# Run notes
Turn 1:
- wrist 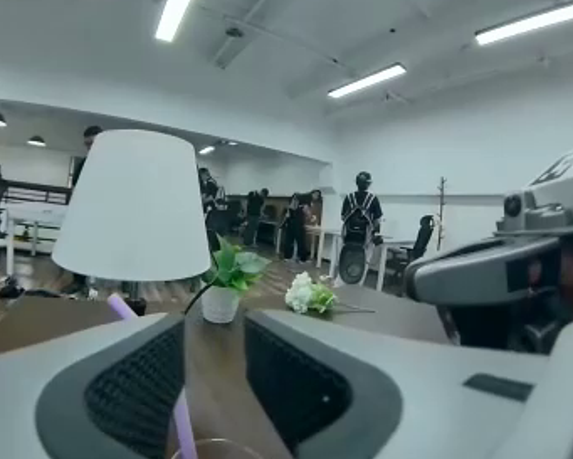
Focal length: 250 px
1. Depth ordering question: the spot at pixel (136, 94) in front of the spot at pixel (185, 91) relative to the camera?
Yes
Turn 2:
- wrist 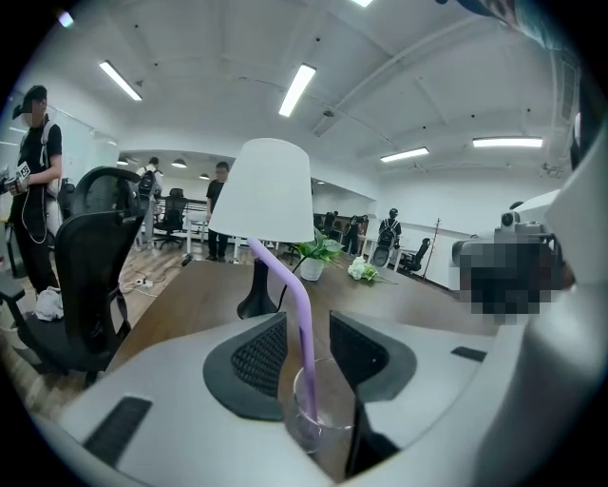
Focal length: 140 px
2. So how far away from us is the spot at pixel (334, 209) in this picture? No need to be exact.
5.6 metres
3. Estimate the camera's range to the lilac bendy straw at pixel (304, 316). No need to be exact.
0.1 metres
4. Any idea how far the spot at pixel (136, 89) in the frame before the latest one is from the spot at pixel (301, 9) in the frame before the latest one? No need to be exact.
2.5 metres
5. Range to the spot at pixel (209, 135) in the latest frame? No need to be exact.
2.5 metres
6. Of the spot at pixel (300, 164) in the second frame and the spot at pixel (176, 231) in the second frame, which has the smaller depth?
The spot at pixel (300, 164) in the second frame
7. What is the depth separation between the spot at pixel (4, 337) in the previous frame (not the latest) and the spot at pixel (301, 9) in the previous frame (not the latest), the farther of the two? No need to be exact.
2.3 metres
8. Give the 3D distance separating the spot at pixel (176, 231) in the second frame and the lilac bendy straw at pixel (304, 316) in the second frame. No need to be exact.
4.1 metres
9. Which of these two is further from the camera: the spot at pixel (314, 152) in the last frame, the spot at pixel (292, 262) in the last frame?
The spot at pixel (314, 152) in the last frame
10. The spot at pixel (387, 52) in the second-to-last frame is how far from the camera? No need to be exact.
3.2 metres
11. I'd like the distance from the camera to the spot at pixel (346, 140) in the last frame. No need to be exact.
3.5 metres
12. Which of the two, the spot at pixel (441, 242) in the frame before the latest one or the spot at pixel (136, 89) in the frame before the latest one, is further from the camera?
The spot at pixel (441, 242) in the frame before the latest one
